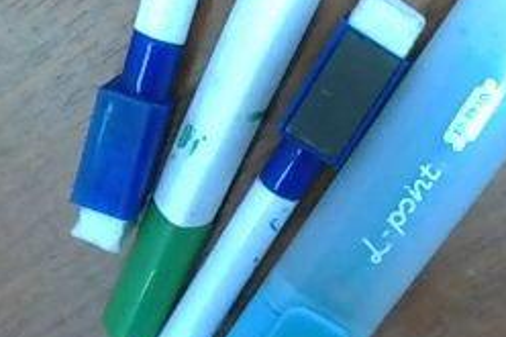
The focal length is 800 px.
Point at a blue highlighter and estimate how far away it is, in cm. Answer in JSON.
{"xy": [421, 188], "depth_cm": 14.0}
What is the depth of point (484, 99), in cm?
13.4
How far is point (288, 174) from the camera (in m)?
0.145
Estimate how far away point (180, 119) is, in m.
0.150
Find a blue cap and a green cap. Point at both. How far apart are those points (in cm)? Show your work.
Blue cap: pixel (119, 146), depth ≈ 13.9 cm
Green cap: pixel (152, 276), depth ≈ 15.4 cm
Offset across the image ≈ 2.3 cm
Depth offset = 15.4 − 13.9 = 1.5 cm
Straight-line distance = √(offset across the image² + depth offset²) = √(2.3² + 1.5²) = 2.7 cm
